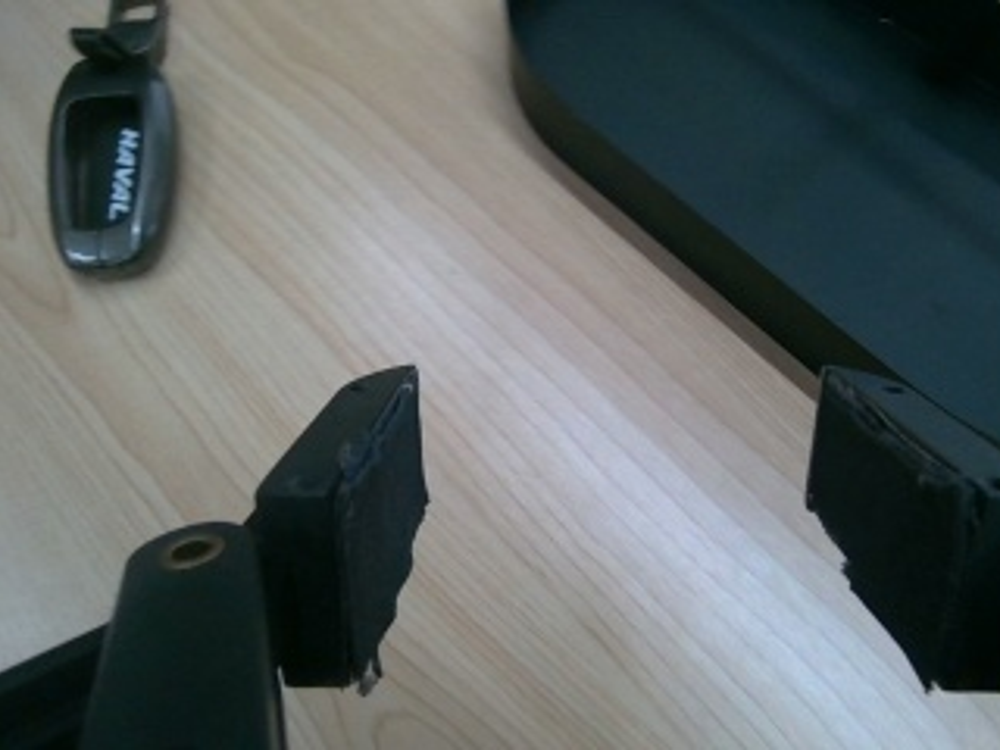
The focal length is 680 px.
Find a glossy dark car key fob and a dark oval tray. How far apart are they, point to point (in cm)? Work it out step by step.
Glossy dark car key fob: pixel (110, 132), depth ≈ 24.0 cm
Dark oval tray: pixel (932, 195), depth ≈ 25.3 cm
Difference in the image plane ≈ 30.0 cm
Depth difference = 25.3 - 24.0 = 1.3 cm
Distance = sqrt(difference in the image plane^2 + depth difference^2) = sqrt(30.0^2 + 1.3^2) = 30.0 cm
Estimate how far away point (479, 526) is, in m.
0.205
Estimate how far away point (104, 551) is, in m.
0.200
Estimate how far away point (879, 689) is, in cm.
19.0
